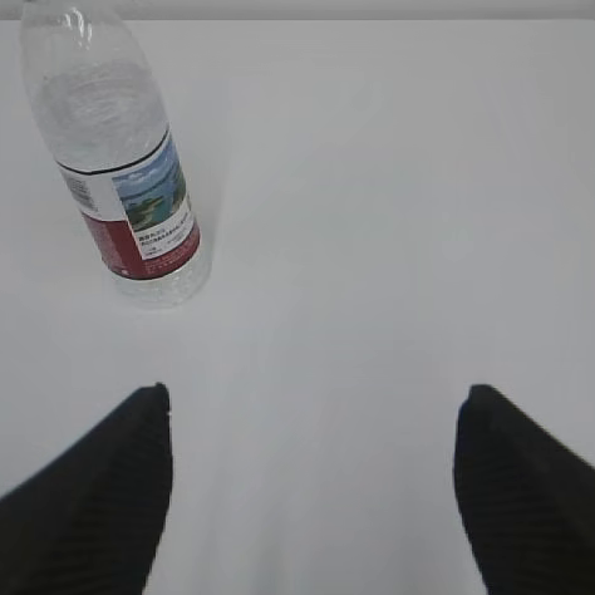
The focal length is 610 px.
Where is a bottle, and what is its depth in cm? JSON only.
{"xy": [91, 87], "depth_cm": 28.5}
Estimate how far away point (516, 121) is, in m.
0.513
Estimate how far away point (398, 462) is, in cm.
33.8
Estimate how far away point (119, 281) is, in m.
0.387
